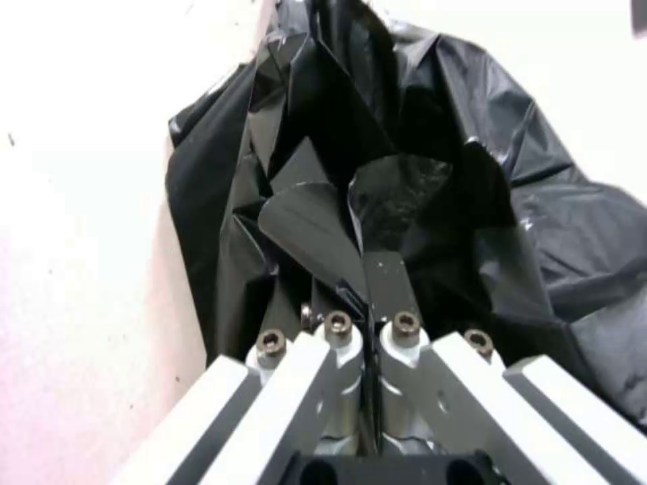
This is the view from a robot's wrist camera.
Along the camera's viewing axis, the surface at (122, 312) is 25 centimetres out.
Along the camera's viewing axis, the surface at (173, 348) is 27 centimetres out.
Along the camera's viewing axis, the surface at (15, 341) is 23 centimetres out.
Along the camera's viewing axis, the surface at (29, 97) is 21 centimetres out.
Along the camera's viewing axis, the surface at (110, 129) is 23 centimetres out.
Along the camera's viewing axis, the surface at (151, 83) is 24 centimetres out.
